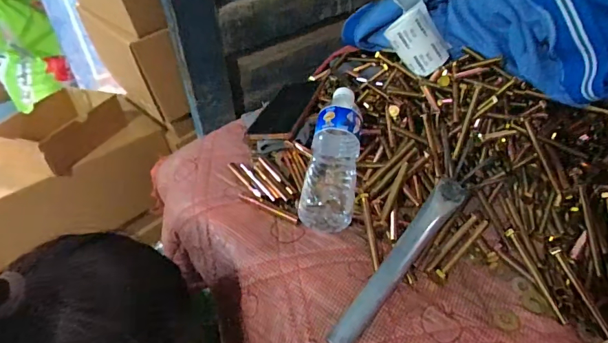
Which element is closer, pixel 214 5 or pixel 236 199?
pixel 236 199

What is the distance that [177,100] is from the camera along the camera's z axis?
0.73m

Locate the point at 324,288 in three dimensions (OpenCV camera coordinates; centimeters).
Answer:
(2.3, 11.9, 41.2)

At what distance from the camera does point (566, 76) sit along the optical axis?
45.4cm

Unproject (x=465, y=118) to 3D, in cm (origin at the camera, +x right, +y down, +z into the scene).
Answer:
(21.5, -7.0, 50.4)

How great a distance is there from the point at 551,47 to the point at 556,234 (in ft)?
0.75

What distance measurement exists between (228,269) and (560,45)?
478 millimetres

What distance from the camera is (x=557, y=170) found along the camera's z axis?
45.4 cm

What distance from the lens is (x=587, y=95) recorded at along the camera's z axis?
0.44 metres

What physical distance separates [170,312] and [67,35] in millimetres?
1325

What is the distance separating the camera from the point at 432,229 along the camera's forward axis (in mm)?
420

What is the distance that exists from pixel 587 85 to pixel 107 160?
758 millimetres

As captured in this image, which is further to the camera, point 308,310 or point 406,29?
point 406,29

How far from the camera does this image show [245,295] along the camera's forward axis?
1.441 ft

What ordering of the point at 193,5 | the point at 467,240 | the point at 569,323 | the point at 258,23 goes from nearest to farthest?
1. the point at 569,323
2. the point at 467,240
3. the point at 193,5
4. the point at 258,23

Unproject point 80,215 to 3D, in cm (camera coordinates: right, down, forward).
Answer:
(-39.5, 7.7, 73.7)

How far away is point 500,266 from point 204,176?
1.261 feet

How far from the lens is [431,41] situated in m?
0.54

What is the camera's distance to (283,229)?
0.47 m

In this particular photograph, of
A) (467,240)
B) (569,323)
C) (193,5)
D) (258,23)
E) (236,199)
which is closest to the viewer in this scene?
(569,323)

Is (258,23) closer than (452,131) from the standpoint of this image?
No

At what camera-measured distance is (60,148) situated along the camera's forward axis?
0.68 metres

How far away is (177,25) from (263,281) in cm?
43.1
